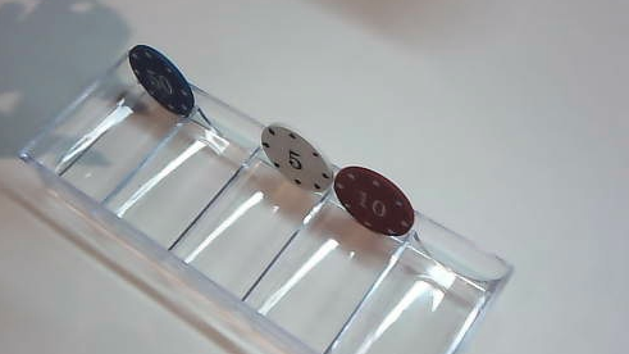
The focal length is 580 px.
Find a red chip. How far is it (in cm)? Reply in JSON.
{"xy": [370, 198], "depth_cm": 24.4}
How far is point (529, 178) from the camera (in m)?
0.272
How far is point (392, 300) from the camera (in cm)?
24.9
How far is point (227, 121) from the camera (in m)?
0.297
